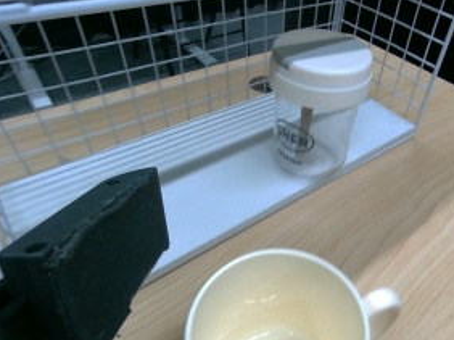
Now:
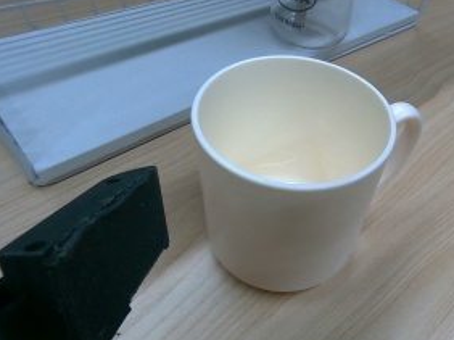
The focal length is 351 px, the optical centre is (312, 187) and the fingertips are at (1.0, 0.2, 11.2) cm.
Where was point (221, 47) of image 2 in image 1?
[226, 179]
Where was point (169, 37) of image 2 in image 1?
[181, 167]
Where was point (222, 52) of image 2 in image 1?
[228, 183]
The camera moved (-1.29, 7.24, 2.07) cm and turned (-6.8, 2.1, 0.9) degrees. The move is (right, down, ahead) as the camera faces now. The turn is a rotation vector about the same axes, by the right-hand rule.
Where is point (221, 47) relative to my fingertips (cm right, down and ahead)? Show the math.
In image 1: (226, 179)
Lens distortion: small
With the camera's turn undone = (226, 179) rotated by (6.8, -2.1, -0.9) degrees = (211, 138)
Disparity in y = 138 − 47 = 91 px
Pixels from centre = 138 − 187 = -49 px
Depth = (focal length × move down − pixels from centre × move ahead) / disparity = (351 × 7.24 − (-49) × 2.07) / 91 = (2541.24 − (-101.43)) / 91 = 2642.67 / 91 = 29.0 cm
Right of the camera = (x − centre x) × depth / focal length = (221 − 312) × 29.0 / 351 = -7.5 cm
Down from the camera = (y − centre y) × depth / focal length = (47 − 187) × 29.0 / 351 = -11.6 cm
Offset = (right, down, depth) − fingertips = (-7.5, -11.6, 29.0) − (1.0, 0.2, 11.2) = (-8.5, -11.8, 17.8) cm
Is that point where the fingertips would close? no
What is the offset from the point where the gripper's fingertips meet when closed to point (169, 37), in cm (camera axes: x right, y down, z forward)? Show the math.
In image 1: (181, 167)
Lens distortion: small
With the camera's turn undone = (181, 167) rotated by (6.8, -2.1, -0.9) degrees = (164, 126)
Disparity in y = 126 − 37 = 89 px
Pixels from centre = 126 − 187 = -61 px
Depth = (focal length × move down − pixels from centre × move ahead) / disparity = (351 × 7.24 − (-61) × 2.07) / 89 = (2541.24 − (-126.27)) / 89 = 2667.51 / 89 = 30.0 cm
Right of the camera = (x − centre x) × depth / focal length = (169 − 312) × 30.0 / 351 = -12.2 cm
Down from the camera = (y − centre y) × depth / focal length = (37 − 187) × 30.0 / 351 = -12.8 cm
Offset = (right, down, depth) − fingertips = (-12.2, -12.8, 30.0) − (1.0, 0.2, 11.2) = (-13.2, -13.0, 18.8) cm
Is that point where the fingertips would close? no
